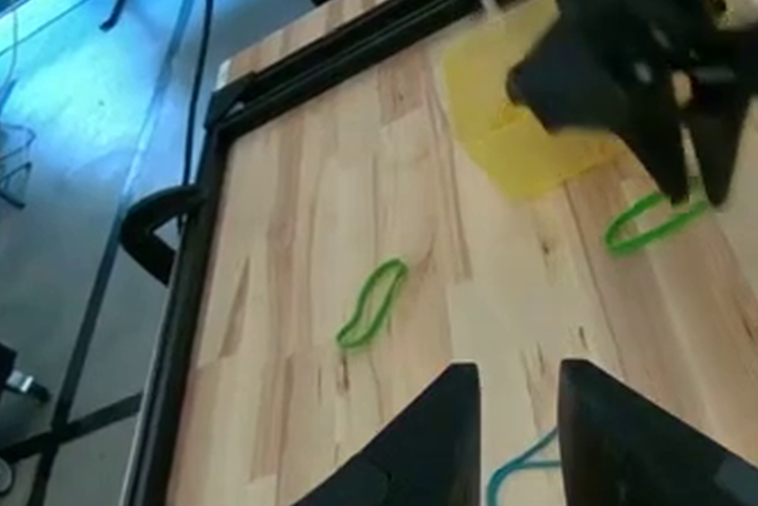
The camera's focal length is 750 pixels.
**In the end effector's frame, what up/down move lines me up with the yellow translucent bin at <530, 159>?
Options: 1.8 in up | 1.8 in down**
1.8 in down

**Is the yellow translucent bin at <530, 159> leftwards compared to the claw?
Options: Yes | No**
No

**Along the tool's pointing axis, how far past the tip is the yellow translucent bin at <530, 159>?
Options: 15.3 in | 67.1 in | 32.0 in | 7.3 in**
15.3 in

